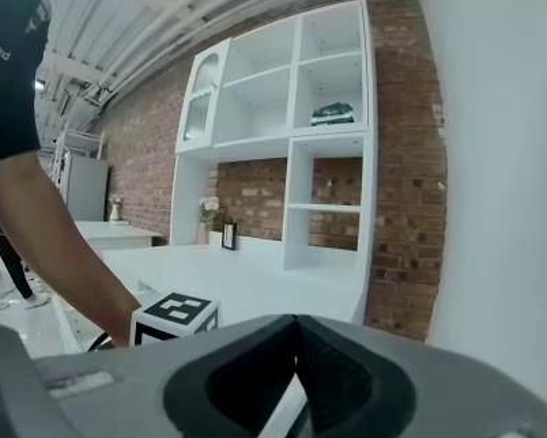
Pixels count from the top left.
(1) Estimate depth: the point at column 260, row 159.
Solution: Roughly 124.0cm
(2) Which one is closer to the lens, the point at column 267, row 159 or the point at column 411, row 154, in this image?
Solution: The point at column 411, row 154
(3) i need the depth for the point at column 290, row 37
Solution: Roughly 89.4cm
(4) Find out if the point at column 316, row 42 is farther than 40cm from the camera
Solution: Yes
